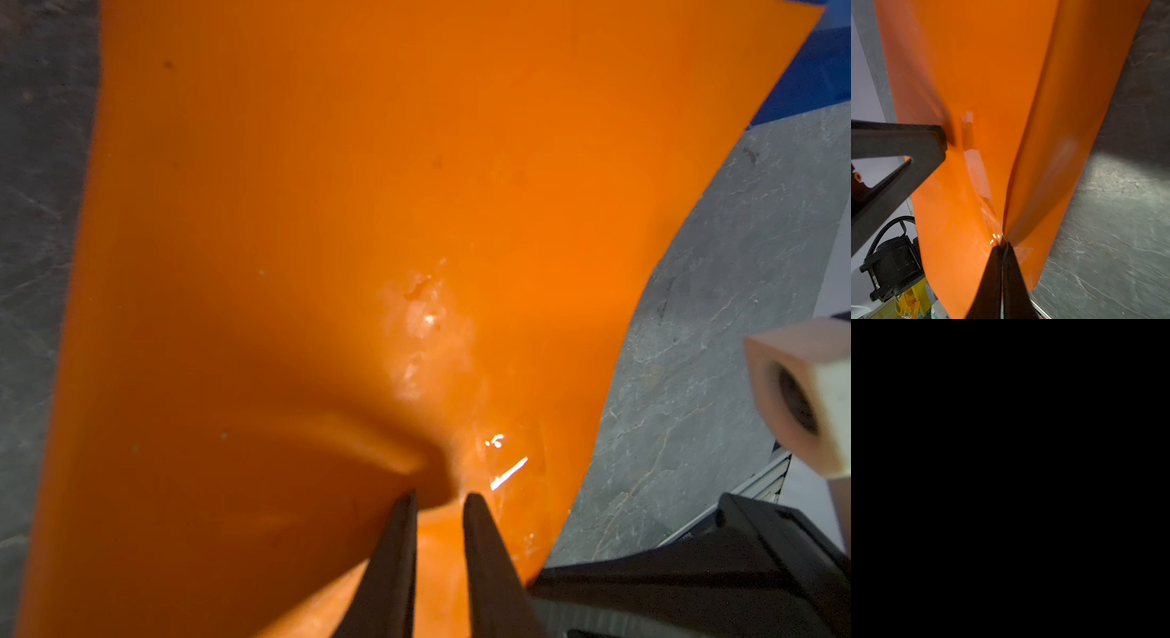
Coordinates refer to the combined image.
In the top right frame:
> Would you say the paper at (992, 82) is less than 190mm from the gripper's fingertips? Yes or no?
yes
